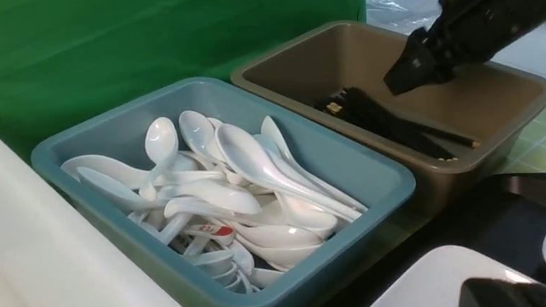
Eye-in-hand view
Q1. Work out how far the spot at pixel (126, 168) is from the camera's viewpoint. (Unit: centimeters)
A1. 62 cm

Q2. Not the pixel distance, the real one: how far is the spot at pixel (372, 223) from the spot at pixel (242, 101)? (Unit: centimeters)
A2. 23 cm

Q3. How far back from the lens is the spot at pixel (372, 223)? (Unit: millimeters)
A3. 510 mm

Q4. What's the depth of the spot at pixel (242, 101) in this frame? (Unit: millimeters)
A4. 682 mm

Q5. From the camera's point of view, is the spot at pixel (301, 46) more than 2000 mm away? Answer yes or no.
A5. no

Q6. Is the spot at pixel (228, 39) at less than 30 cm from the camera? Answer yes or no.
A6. no

